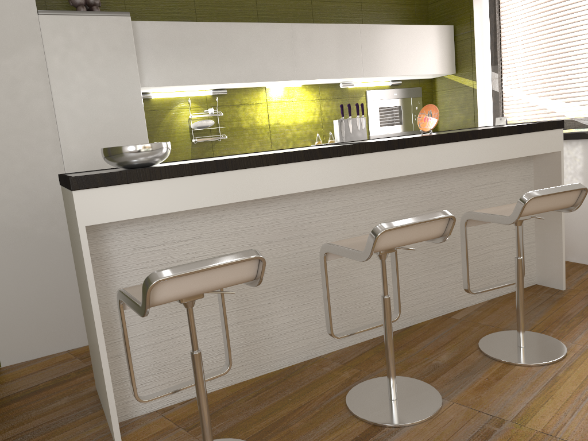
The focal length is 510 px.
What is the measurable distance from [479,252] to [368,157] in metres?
1.23

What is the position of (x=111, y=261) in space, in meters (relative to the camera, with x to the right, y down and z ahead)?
(-0.80, 0.18, 2.24)

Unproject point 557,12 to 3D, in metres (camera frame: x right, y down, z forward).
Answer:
(2.08, -1.64, 4.02)

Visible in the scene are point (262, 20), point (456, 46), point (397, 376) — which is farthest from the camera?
point (456, 46)

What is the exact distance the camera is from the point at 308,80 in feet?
13.3

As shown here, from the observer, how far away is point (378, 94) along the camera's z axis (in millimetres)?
4758

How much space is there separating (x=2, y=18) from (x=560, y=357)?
3.52 meters

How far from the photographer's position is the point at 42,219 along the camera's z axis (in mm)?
3121

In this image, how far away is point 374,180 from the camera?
2.86m

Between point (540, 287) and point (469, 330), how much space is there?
94 cm

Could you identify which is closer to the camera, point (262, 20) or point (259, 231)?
point (259, 231)

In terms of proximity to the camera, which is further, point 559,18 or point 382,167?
point 559,18

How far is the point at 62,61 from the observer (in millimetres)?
3089

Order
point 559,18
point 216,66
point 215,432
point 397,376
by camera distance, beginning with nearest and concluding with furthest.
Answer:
1. point 215,432
2. point 397,376
3. point 216,66
4. point 559,18

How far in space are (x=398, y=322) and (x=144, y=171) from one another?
1772 millimetres

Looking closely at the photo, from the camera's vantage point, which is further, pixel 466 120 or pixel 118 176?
pixel 466 120

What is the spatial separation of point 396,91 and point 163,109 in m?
2.24

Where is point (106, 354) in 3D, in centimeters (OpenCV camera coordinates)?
(-76, 54, 206)

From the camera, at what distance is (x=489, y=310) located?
321 centimetres

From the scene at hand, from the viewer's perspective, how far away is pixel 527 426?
6.51ft

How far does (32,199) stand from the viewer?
3084mm

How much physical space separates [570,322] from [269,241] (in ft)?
5.88

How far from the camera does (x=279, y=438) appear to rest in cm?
207
